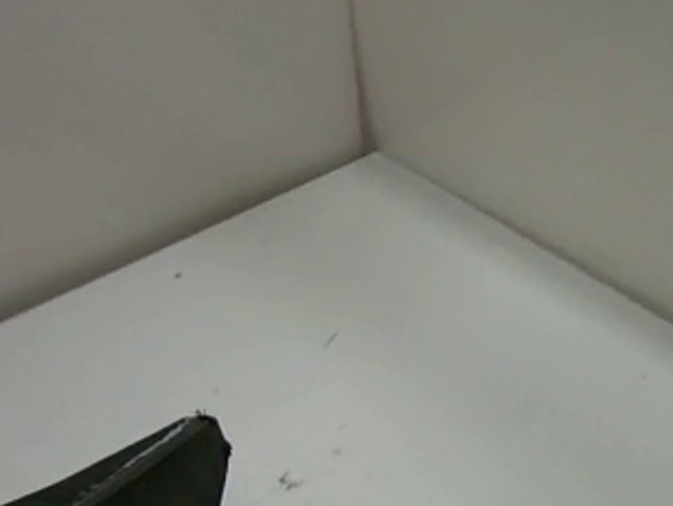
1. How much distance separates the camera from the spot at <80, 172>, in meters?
0.718 m
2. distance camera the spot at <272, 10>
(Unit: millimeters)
749 mm
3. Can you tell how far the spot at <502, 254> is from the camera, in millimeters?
708 mm
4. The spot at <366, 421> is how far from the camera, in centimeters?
57.9 cm
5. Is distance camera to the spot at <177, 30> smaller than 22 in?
no
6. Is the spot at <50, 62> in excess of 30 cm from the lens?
yes
